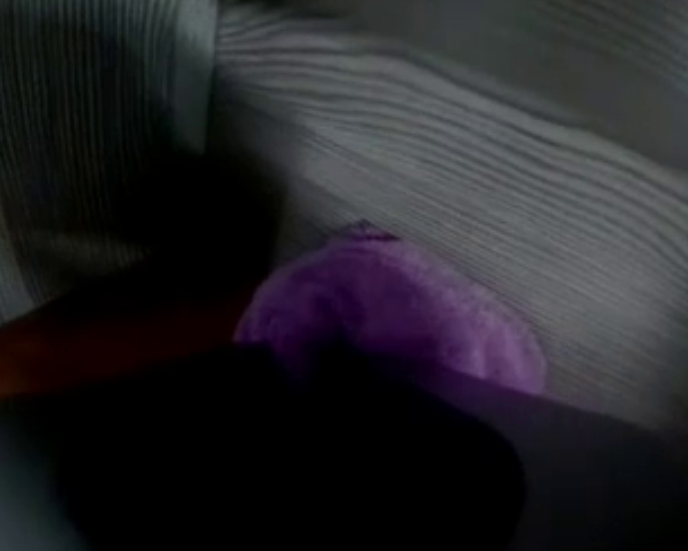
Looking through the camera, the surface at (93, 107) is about 8.3cm away.
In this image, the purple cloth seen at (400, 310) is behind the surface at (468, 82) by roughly 3.9cm.
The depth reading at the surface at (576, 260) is 8.8cm.
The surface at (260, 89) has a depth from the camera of 10.7cm.
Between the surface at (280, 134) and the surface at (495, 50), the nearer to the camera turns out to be the surface at (495, 50).
